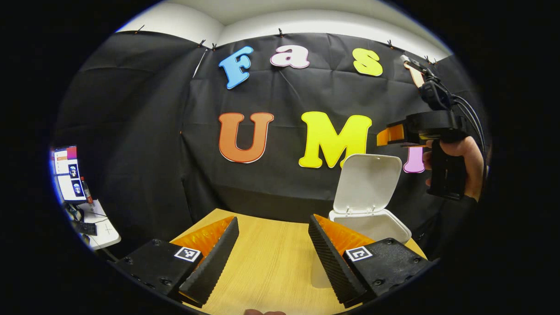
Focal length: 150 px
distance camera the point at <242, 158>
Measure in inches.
27.6in.
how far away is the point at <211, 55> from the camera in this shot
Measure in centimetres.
66.7cm.
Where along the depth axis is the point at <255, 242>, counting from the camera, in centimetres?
49.1cm.
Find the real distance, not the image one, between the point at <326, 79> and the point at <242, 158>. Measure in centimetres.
61.2cm.
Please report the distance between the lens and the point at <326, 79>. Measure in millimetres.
611mm.
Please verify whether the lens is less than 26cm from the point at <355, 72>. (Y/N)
N.
